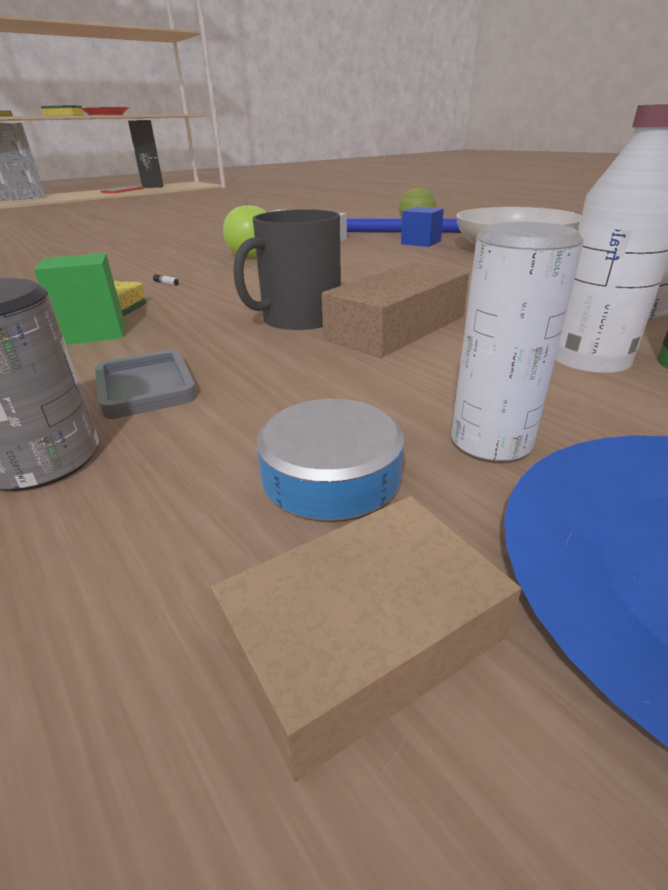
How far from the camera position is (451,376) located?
16.30 inches

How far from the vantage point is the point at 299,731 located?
146 mm

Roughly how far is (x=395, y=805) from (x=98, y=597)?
15.5 cm

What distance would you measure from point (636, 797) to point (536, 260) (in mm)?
219

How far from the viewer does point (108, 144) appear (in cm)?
225.6

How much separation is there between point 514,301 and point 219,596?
20.1 cm

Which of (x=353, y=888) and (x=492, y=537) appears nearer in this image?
(x=353, y=888)

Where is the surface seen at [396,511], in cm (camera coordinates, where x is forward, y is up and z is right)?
(22.4, -3.1, 2.9)

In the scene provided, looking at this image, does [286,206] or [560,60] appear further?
[560,60]

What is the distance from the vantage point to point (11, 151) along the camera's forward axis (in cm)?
145.6

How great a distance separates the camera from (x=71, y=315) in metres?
0.483

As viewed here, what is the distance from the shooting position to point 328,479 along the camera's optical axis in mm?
247

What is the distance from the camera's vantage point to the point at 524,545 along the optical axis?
230 mm

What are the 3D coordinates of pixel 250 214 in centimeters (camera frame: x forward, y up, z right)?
(74.8, 35.6, -12.8)

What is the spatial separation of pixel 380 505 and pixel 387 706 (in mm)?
114

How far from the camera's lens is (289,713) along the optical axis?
5.84 inches

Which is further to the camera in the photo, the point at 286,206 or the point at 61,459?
the point at 286,206

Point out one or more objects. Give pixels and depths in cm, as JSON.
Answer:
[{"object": "box", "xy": [393, 308], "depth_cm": 43.5}, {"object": "tray", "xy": [143, 381], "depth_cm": 41.3}]
